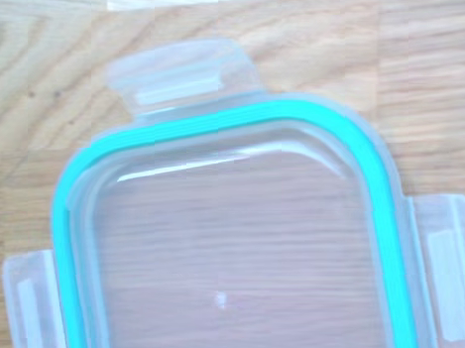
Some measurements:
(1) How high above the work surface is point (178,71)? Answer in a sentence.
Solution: It's 0.000m up.
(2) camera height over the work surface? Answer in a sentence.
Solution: The camera is at 0.189m.
